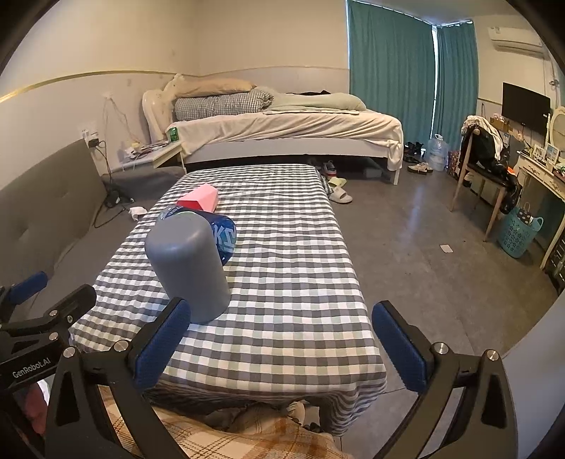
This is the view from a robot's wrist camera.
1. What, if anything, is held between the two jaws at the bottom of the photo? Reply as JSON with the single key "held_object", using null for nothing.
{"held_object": null}
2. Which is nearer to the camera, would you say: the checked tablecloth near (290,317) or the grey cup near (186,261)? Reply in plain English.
The grey cup, by the look of it.
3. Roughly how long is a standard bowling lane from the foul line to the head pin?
It is about 18.3 metres, or 60 feet, long.
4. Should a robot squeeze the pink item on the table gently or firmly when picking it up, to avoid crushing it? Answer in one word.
Gently
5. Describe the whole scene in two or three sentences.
A table with a black-and-white checked cloth stands in a room, with a smooth grey tapered object, a blue item and a pink item on it. Behind it is a bed with pillows and bedding, near teal curtains. On the right are a chair draped with clothes, a desk and a dark screen.
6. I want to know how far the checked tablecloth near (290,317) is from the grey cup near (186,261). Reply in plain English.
About 11.8 centimetres, straight-line.
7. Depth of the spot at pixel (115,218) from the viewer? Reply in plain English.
Somewhere near 83.3 centimetres.
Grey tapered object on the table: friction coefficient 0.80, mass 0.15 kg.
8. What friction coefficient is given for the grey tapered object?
A coefficient of 0.80.
